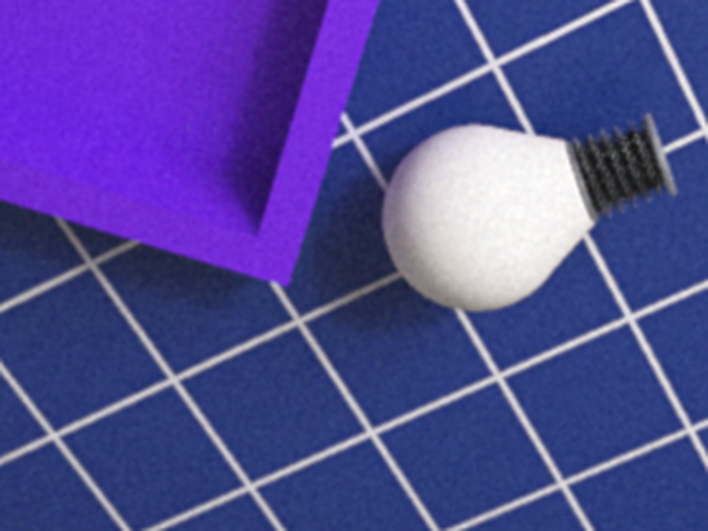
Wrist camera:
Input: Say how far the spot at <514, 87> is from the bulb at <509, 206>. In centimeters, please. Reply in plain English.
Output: Straight line: 2.8 centimeters.
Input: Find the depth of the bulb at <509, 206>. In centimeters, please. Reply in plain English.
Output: About 20.1 centimeters from the camera.
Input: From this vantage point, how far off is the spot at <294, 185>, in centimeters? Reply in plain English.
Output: About 20.8 centimeters from the camera.
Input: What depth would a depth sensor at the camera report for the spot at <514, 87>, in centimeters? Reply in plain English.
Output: The depth is 22.1 centimeters.
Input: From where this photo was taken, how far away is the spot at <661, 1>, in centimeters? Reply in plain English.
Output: The depth is 21.2 centimeters.
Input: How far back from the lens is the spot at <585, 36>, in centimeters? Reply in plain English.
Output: Approximately 21.6 centimeters.
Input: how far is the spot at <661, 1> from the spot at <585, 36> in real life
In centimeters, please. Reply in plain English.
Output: Looks like 1.3 centimeters.
